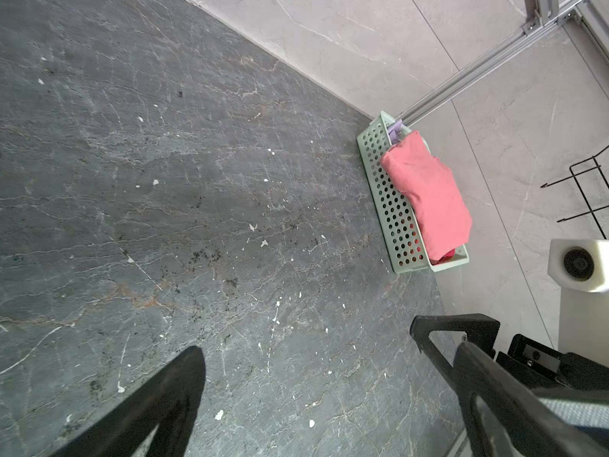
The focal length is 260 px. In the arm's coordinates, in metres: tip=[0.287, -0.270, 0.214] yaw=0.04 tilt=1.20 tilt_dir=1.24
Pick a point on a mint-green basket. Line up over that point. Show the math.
Mint-green basket: at (403, 238)
Going straight down, the gripper lands at: (164, 386)
Error right in the picture ≈ 0.345 m
Error up in the picture ≈ 0.240 m
Picture right, in the arm's axes = (cos(yaw), sin(yaw)) = (cos(0.04), sin(0.04)) = (0.999, 0.040)
Picture up, in the arm's axes = (-sin(yaw), cos(yaw)) = (-0.040, 0.999)
Move = error right × picture right + error up × picture up = 0.345 × (0.999, 0.040) + 0.240 × (-0.040, 0.999) = (0.335, 0.254) m
Target = tip + move = (0.287, -0.270) + (0.335, 0.254) = (0.622, -0.016) m
Length of the move = √(0.335² + 0.254²) = 0.420 m
Lined up before moving (within 0.02 m)? 0.420 ≥ 0.02, so no
